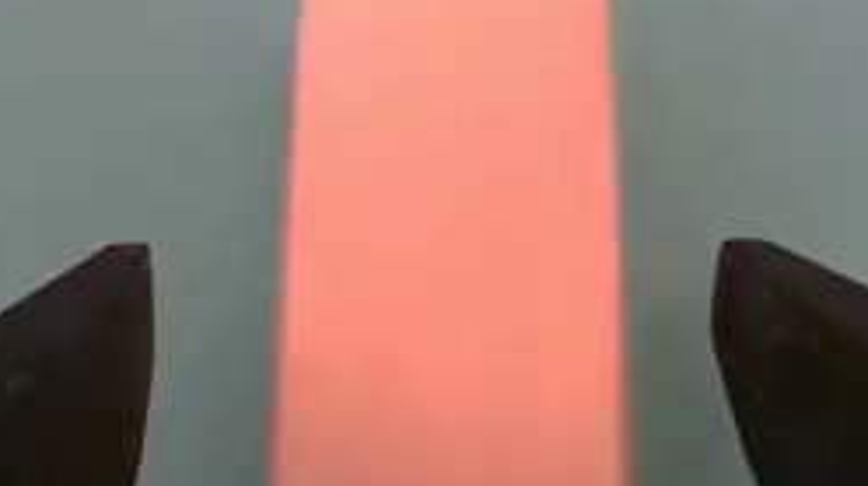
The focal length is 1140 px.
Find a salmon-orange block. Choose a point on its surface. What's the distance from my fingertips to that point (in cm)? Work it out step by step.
Where the fingertips would meet: at (428, 287), depth ≈ 10.9 cm
Salmon-orange block: at (460, 215), depth ≈ 10.4 cm
Forward = object depth - fingertip depth = 10.4 - 10.9 = -0.5 cm
Right of the fingertips ≈ 0.2 cm
Down from the fingertips ≈ -0.8 cm
Distance = √(forward² + right² + down²) = √((-0.5)² + 0.2² + (-0.8)²) = 1.0 cm
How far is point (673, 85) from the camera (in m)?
0.141
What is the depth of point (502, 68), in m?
0.110
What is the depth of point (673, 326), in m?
0.127
